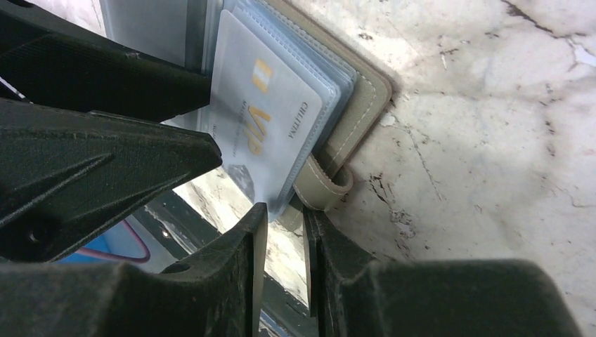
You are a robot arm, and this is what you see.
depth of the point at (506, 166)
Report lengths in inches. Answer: 3.4 in.
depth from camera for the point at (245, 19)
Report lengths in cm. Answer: About 10.8 cm.
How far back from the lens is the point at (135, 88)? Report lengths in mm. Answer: I'd say 133 mm.
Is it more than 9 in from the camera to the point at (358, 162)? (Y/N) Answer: N
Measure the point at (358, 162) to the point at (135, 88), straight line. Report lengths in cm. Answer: About 10.2 cm apart.
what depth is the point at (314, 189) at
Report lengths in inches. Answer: 4.8 in, roughly.
